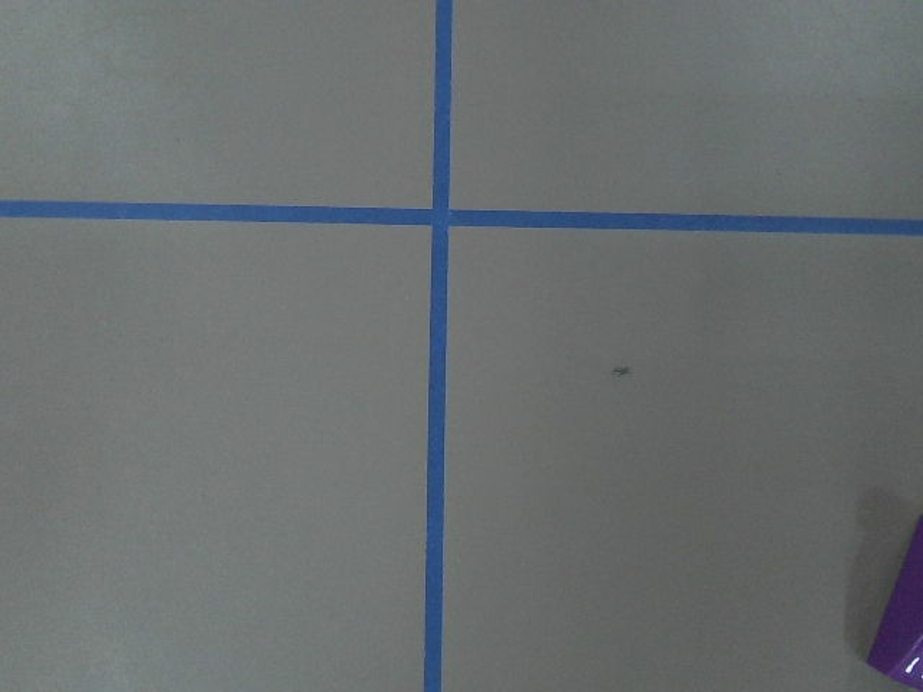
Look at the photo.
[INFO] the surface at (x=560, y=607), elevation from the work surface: 0.0 centimeters
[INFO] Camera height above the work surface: 39.5 centimeters
